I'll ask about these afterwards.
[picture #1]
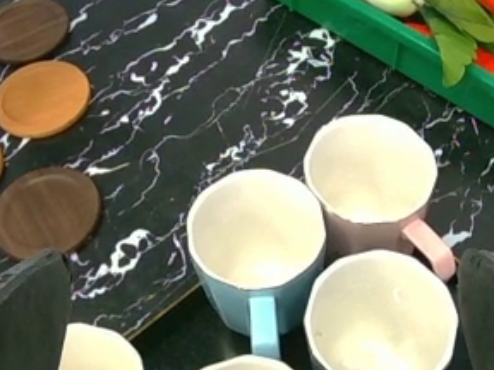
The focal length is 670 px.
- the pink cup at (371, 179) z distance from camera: 44 cm
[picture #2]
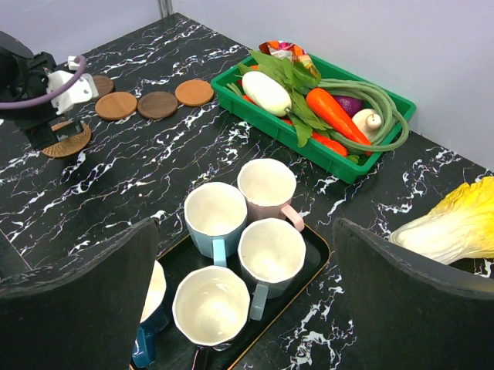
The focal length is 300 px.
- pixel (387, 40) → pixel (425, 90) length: 13 cm
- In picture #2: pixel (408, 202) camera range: 56 cm
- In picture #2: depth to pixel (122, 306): 11 cm
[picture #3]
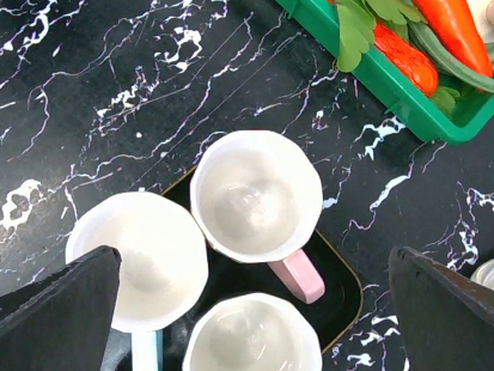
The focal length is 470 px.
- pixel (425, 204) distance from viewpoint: 43 cm
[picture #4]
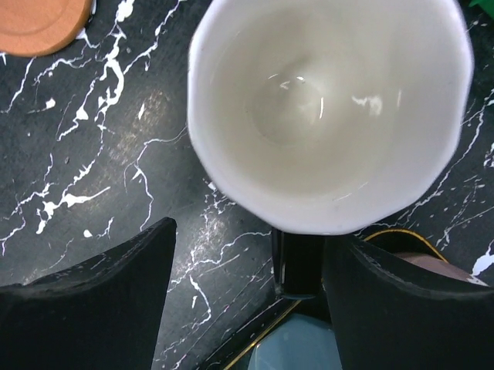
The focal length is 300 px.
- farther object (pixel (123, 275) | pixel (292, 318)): pixel (292, 318)
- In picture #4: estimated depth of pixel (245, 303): 22 cm
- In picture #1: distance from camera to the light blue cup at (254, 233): 43 cm
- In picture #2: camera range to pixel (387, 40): 59 cm
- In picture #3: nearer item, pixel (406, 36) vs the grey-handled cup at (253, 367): the grey-handled cup at (253, 367)
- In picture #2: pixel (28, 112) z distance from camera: 46 cm
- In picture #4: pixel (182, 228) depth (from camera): 21 cm
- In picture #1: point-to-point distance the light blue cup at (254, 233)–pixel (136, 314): 13 cm
